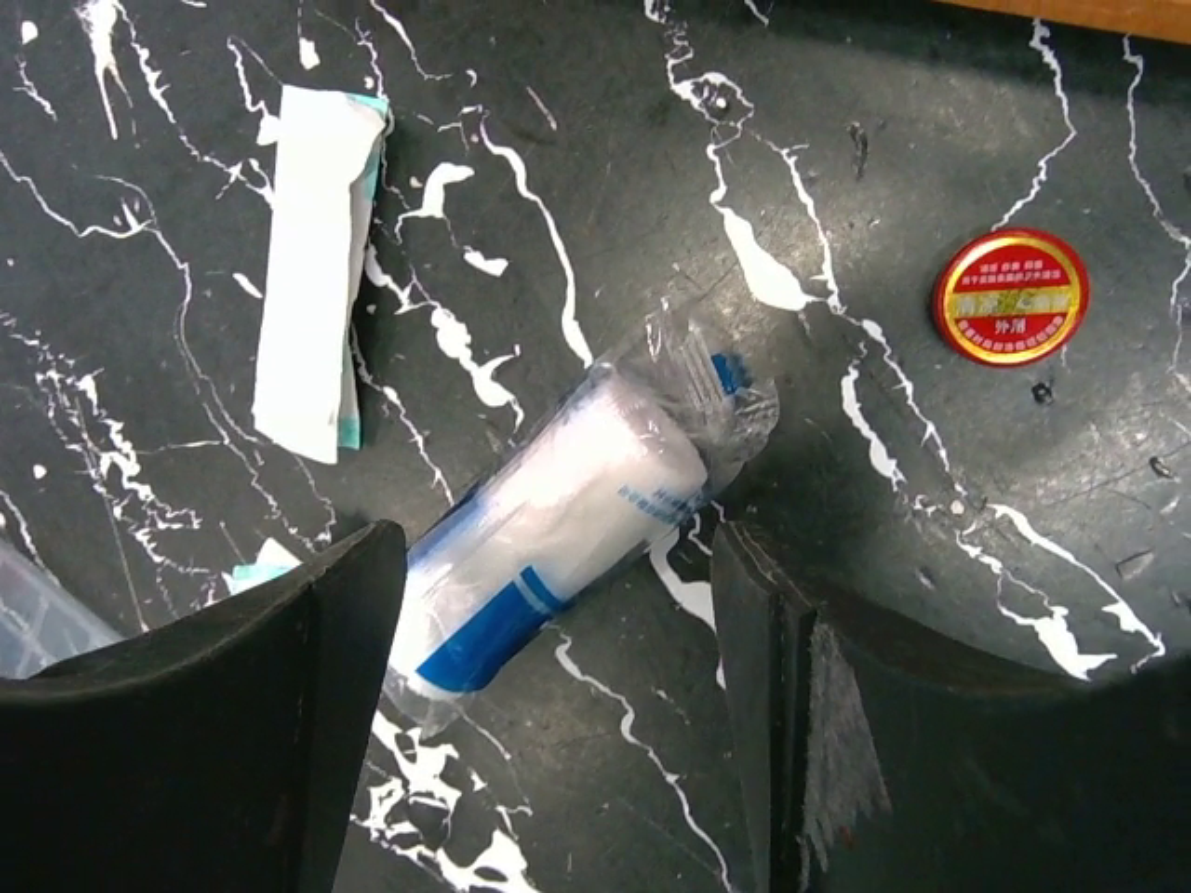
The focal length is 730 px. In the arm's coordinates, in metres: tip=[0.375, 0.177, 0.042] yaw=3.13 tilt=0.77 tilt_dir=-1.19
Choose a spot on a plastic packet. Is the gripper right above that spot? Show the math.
Plastic packet: pixel (663, 419)
Where the gripper would land: (557, 535)
Gap right in the image ≈ 0.021 m
Gap up in the image ≈ 0.024 m
Image right, in the arm's axes = (cos(yaw), sin(yaw)) = (cos(3.13), sin(3.13)) = (-1.000, 0.012)
Image up, in the arm's axes = (-sin(yaw), cos(yaw)) = (-0.012, -1.000)
Move = gap right × image right + gap up × image up = 0.021 × (-1.000, 0.012) + 0.024 × (-0.012, -1.000) = (-0.021, -0.024) m
Target = tip + move = (0.375, 0.177) + (-0.021, -0.024) = (0.354, 0.153) m
Length of the move = √((-0.021)² + (-0.024)²) = 0.032 m
Lined up (within 0.02 m)? 0.032 ≥ 0.02, so no
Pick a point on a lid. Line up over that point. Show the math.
Lid: pixel (1011, 296)
Where the gripper would land: (557, 535)
Gap right in the image ≈ 0.082 m
Gap up in the image ≈ 0.048 m
Image right, in the arm's axes = (cos(yaw), sin(yaw)) = (cos(3.13), sin(3.13)) = (-1.000, 0.012)
Image up, in the arm's axes = (-sin(yaw), cos(yaw)) = (-0.012, -1.000)
Move = gap right × image right + gap up × image up = 0.082 × (-1.000, 0.012) + 0.048 × (-0.012, -1.000) = (-0.083, -0.047) m
Target = tip + move = (0.375, 0.177) + (-0.083, -0.047) = (0.292, 0.130) m
Length of the move = √((-0.083)² + (-0.047)²) = 0.095 m
Lined up to begin with (within 0.02 m)? 0.095 ≥ 0.02, so no
